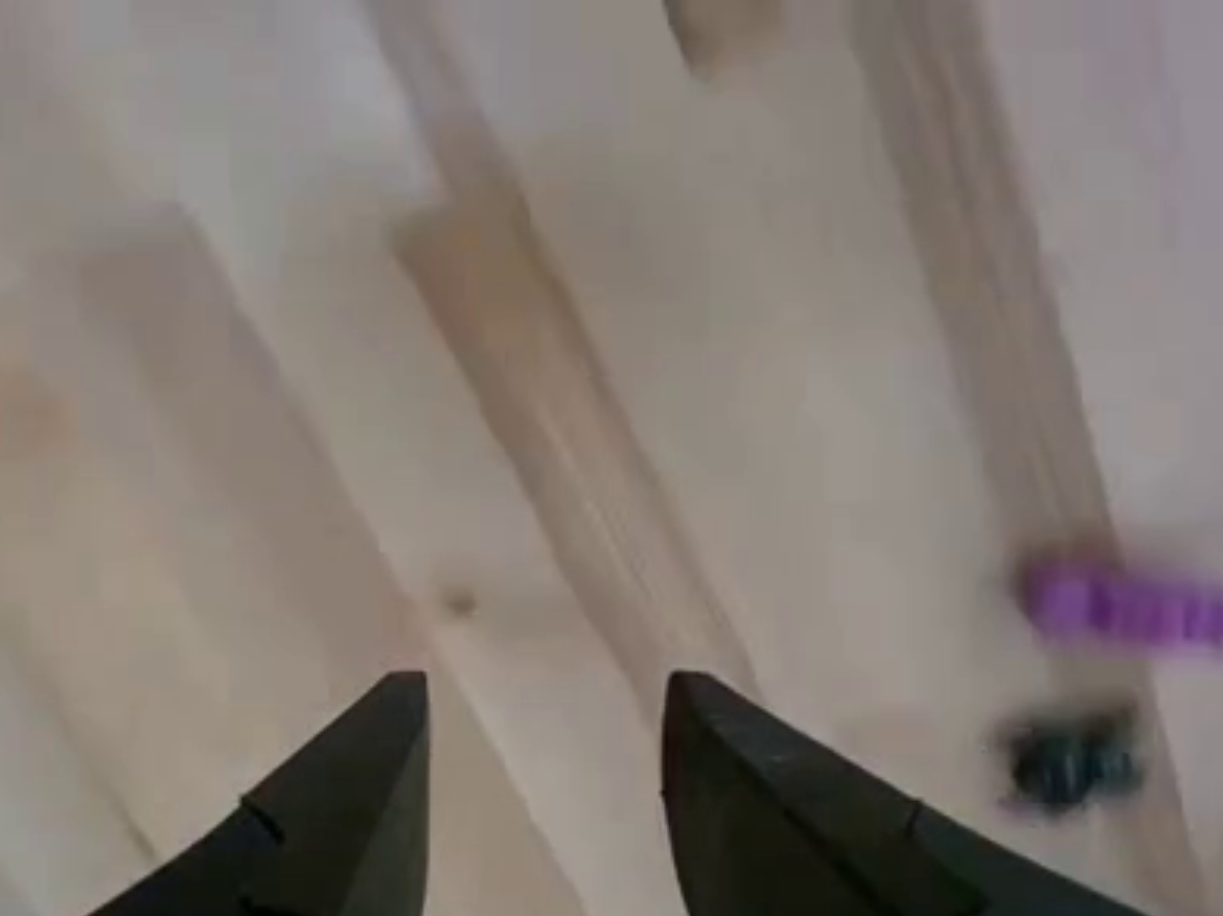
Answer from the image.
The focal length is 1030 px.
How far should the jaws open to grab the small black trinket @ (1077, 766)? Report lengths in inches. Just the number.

0.9

